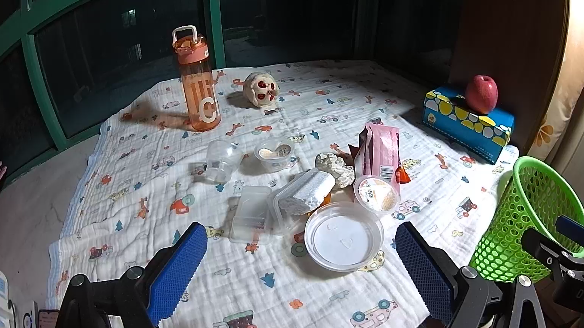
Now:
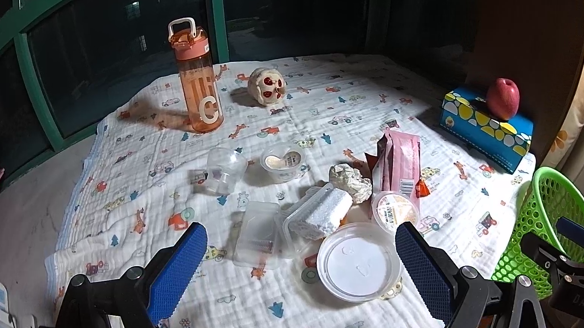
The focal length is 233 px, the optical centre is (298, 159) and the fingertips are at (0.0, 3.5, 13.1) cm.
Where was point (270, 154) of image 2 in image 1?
[263, 147]
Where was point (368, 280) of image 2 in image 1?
[351, 252]
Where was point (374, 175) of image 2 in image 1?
[356, 162]
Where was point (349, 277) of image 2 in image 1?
[334, 250]
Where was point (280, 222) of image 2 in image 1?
[272, 201]
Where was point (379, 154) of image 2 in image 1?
[360, 144]
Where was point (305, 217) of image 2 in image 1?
[293, 194]
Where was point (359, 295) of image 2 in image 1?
[344, 264]
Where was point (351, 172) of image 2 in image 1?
[335, 159]
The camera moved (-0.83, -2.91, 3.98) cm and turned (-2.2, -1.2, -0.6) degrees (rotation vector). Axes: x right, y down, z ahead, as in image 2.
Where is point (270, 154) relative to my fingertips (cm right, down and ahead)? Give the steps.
Match in image 1: (263, 147)
Lens distortion: small
Without the rotation = (263, 147) rotated by (2.2, 1.2, 0.6) degrees = (268, 138)
Disparity in y = 138 - 154 = -16 px
Pixels from centre = 138 - 159 = -21 px
Depth = (focal length * move down - pixels from centre * move ahead) / disparity = (233 * (-2.91) - (-21) * 3.98) / (-16) = (-678.03 - (-83.58)) / (-16) = -594.45 / (-16) = 37.2 cm
Right of the camera = (x - centre x) * depth / focal length = (270 - 298) * 37.2 / 233 = -4.5 cm
Down from the camera = (y - centre y) * depth / focal length = (154 - 159) * 37.2 / 233 = -0.8 cm
Offset = (right, down, depth) - fingertips = (-4.5, -0.8, 37.2) - (0.0, 3.5, 13.1) = (-4.5, -4.3, 24.1) cm
Between the fingers? no
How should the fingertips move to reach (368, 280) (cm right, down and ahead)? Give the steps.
Match in image 1: (351, 252)
Lens distortion: too large to triangulate
Estimated depth ~ 22.0 cm
Right of the camera ~ 7.6 cm
Down from the camera ~ 13.2 cm
Offset = (right, down, depth) - fingertips = (7.6, 13.2, 22.0) - (0.0, 3.5, 13.1) = (7.6, 9.7, 8.9) cm
Between the fingers? no
